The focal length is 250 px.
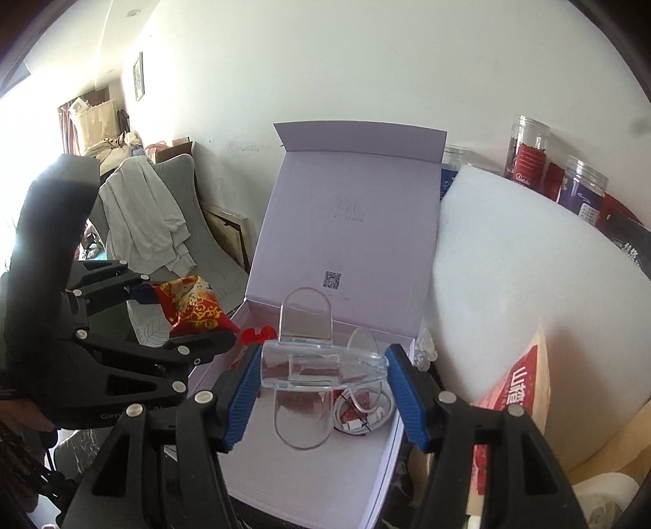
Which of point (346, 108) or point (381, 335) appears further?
point (346, 108)

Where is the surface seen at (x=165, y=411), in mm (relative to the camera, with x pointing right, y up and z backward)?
(-56, -46, -67)

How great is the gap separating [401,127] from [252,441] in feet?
1.30

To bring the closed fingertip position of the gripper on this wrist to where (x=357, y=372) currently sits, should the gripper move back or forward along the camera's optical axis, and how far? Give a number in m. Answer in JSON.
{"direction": "back", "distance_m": 0.023}

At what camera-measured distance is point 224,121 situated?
65.7 centimetres

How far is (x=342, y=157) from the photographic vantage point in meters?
0.31

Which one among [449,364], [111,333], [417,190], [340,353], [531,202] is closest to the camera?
[340,353]

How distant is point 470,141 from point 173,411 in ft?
1.46

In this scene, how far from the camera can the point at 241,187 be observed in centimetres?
78.2

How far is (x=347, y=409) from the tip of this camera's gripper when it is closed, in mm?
147

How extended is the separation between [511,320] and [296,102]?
1.887 feet

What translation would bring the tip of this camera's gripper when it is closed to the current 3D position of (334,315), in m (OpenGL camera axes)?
(0.011, -0.003, -0.160)

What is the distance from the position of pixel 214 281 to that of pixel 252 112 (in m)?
0.58

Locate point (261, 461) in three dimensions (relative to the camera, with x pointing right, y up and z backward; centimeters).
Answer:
(-6.7, -19.2, -21.1)

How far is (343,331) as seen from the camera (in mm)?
295

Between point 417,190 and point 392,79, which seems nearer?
point 417,190

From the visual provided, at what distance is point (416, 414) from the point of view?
71 mm

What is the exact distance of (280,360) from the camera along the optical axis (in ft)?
0.34

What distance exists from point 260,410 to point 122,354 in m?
0.20

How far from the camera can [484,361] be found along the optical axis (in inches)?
7.76

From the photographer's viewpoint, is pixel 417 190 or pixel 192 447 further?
pixel 417 190

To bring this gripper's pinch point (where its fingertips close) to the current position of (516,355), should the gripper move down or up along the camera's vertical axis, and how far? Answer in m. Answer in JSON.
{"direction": "down", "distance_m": 0.026}

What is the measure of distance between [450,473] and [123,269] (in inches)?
8.90

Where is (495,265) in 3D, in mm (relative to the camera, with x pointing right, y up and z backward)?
(158, 15, -191)

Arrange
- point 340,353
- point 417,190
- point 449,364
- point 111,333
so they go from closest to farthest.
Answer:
point 340,353 → point 449,364 → point 417,190 → point 111,333

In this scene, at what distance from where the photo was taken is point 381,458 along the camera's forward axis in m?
0.21

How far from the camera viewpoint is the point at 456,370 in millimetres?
241
